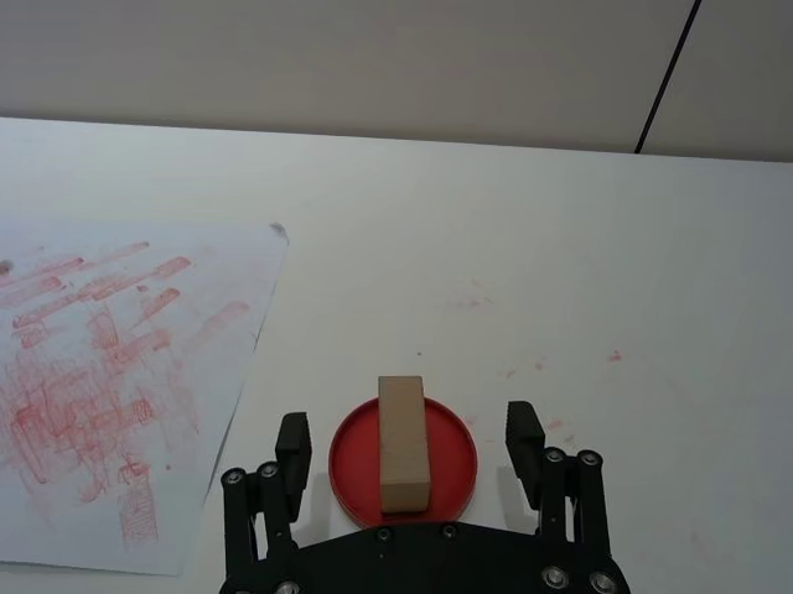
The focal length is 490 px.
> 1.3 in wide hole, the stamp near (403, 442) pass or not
Yes.
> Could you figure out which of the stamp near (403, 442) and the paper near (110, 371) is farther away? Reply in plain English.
Between the paper near (110, 371) and the stamp near (403, 442), the one that lies farther from the camera is the paper.
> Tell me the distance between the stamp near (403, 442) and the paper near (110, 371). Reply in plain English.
In the real scene, the stamp near (403, 442) and the paper near (110, 371) are separated by 6.4 in, point to point.
